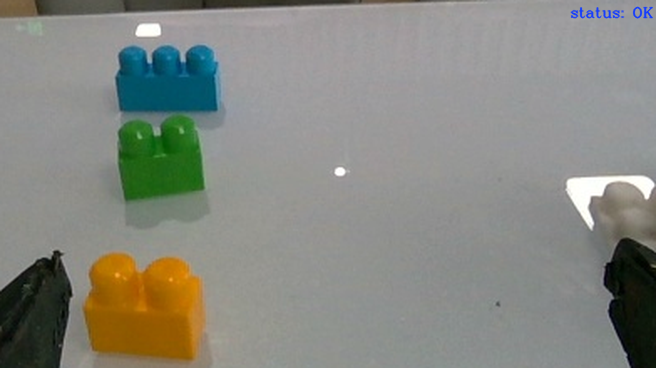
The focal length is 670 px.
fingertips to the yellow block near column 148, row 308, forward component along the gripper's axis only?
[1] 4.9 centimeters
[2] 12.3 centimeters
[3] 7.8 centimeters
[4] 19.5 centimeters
4
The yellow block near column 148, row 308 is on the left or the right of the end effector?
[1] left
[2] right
1
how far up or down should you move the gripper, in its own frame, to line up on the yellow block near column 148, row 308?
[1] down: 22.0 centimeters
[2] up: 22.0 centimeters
1
